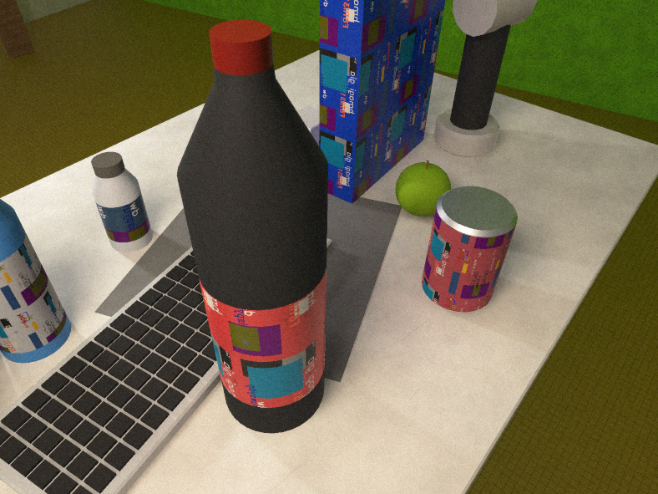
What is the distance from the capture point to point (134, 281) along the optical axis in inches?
21.84

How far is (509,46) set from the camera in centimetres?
250.2

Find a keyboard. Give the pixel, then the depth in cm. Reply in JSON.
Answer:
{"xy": [113, 395], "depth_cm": 43.5}

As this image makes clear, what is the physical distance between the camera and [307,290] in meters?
0.334

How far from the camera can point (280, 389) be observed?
38.9 cm

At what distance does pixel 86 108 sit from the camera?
238.4 cm

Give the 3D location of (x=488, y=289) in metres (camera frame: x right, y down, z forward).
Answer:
(0.156, 0.042, 0.511)

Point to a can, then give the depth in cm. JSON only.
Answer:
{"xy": [468, 247], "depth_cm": 46.8}

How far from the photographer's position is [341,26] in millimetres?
524

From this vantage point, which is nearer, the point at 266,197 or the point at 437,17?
the point at 266,197

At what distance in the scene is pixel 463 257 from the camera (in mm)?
477

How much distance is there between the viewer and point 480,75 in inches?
26.73

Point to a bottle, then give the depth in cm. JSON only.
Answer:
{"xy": [259, 234], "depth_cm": 28.4}

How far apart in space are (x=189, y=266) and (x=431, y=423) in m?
0.288

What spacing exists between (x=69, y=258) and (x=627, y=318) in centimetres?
150.0

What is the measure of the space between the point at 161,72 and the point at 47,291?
248.4 centimetres

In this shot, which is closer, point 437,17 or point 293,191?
point 293,191

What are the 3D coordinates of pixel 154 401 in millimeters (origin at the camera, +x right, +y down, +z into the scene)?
(-146, 129, 435)

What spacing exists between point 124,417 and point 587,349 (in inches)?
52.81
